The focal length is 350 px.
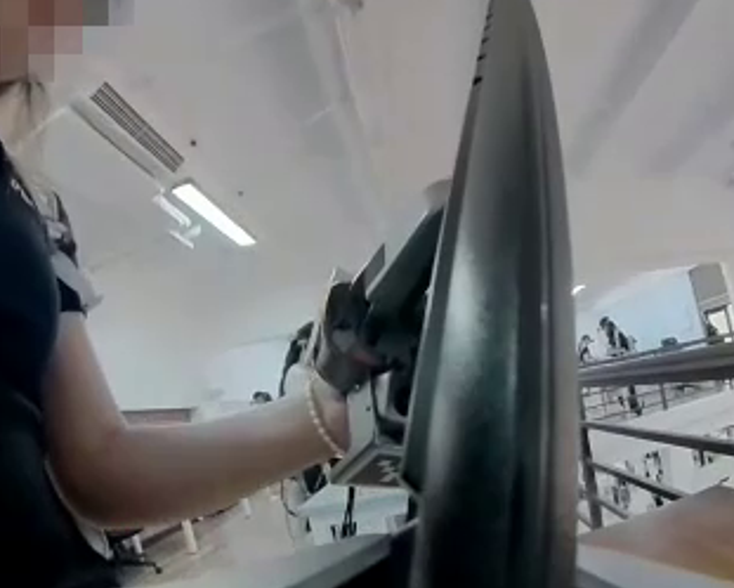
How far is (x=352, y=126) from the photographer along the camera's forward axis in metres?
3.12

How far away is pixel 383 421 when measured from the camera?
19.0 cm

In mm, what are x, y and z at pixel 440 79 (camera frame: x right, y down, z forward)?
(527, -1798, 2783)

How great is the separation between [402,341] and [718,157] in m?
5.55

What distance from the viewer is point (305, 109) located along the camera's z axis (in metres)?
2.93

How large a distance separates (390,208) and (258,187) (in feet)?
4.98

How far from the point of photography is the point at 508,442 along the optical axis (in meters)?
0.07

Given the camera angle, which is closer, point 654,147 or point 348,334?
point 348,334

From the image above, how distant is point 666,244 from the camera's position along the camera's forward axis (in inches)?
152.40

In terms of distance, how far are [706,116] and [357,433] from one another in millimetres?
4894

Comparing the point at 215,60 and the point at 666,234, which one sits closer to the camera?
the point at 215,60

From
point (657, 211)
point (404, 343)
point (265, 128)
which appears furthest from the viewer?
point (657, 211)

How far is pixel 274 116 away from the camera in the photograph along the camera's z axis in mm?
2963

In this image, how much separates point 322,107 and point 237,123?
71.1 centimetres

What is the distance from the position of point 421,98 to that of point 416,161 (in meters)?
0.81

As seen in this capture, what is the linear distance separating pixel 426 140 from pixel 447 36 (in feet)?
3.70

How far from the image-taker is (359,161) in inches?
139.75

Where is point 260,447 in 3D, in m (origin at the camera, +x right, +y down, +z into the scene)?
(-0.083, 0.110, 0.253)

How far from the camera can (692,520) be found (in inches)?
14.04

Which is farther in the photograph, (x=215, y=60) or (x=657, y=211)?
(x=657, y=211)

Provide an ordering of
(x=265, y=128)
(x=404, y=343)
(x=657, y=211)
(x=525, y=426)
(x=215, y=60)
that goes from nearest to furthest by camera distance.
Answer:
(x=525, y=426), (x=404, y=343), (x=215, y=60), (x=265, y=128), (x=657, y=211)

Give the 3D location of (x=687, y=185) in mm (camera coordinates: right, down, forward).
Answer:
(4190, -1698, 3611)

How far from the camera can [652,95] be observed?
8.885 feet
